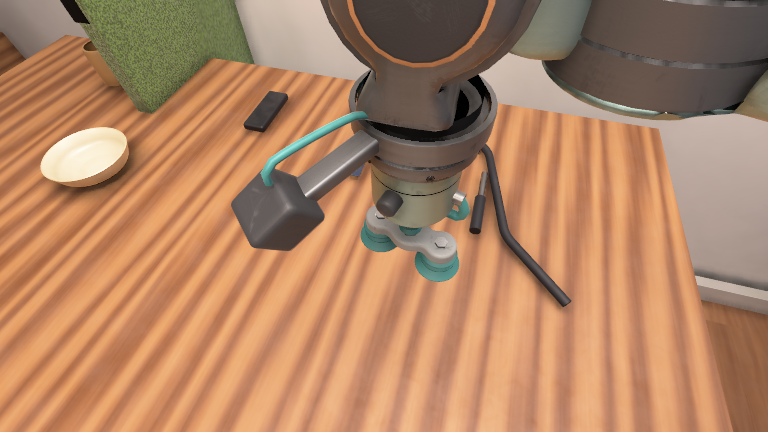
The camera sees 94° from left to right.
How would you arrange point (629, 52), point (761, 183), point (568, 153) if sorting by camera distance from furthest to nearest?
1. point (761, 183)
2. point (568, 153)
3. point (629, 52)

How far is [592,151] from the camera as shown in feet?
2.45

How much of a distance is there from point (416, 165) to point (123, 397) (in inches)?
21.67

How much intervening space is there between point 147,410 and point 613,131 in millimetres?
967

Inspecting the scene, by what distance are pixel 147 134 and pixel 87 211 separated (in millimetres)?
215

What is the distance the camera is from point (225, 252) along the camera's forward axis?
0.61m

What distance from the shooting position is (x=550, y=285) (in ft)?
1.81

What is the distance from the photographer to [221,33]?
99.5cm

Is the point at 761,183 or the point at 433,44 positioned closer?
the point at 433,44

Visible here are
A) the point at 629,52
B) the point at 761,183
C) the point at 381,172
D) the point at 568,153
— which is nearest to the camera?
the point at 629,52

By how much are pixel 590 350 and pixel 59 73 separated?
1.34 m

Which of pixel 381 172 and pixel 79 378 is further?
pixel 79 378

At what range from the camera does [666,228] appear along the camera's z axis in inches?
24.81

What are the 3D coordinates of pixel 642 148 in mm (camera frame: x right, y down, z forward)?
(537, -140, 750)

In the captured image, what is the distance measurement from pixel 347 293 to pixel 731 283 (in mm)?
1508

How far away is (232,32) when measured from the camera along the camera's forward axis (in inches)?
40.83

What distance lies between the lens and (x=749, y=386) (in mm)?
1181

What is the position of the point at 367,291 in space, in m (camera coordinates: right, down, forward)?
(-0.026, 0.118, 0.566)

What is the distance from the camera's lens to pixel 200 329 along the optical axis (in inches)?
20.99

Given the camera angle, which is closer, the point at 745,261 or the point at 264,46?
the point at 264,46

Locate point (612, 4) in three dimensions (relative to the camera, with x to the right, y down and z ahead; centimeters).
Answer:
(6.4, -5.9, 10.1)

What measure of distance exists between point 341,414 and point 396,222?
36.3 centimetres

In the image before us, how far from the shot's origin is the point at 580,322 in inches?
20.97
